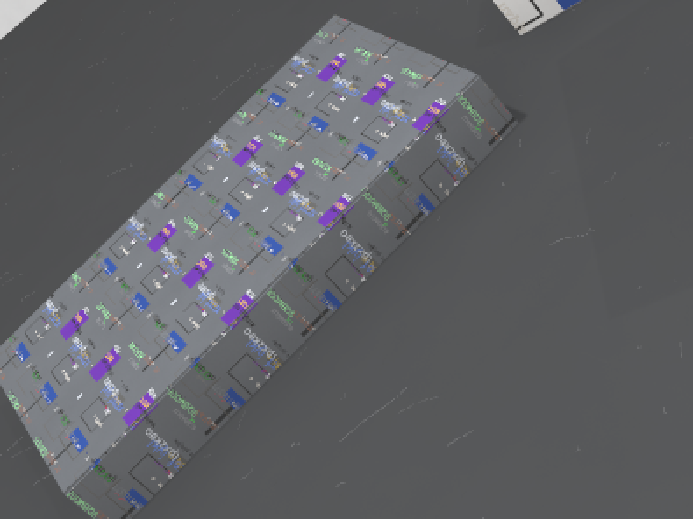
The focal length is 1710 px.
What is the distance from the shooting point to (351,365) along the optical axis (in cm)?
64.8

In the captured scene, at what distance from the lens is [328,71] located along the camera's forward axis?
0.776 metres

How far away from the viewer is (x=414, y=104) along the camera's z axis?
697 millimetres

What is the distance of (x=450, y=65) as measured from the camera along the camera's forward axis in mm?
701

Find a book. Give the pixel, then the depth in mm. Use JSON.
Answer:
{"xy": [241, 260], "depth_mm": 702}

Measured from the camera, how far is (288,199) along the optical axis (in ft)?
2.338

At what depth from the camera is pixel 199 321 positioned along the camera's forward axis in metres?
0.689
